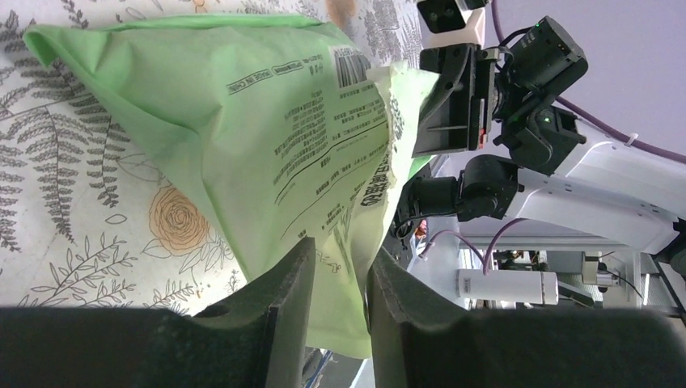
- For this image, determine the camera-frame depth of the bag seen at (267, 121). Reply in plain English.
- It's about 0.164 m away.
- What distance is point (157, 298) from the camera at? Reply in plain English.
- It's roughly 0.179 m from the lens.
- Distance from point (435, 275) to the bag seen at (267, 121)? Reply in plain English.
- The distance is about 0.569 m.
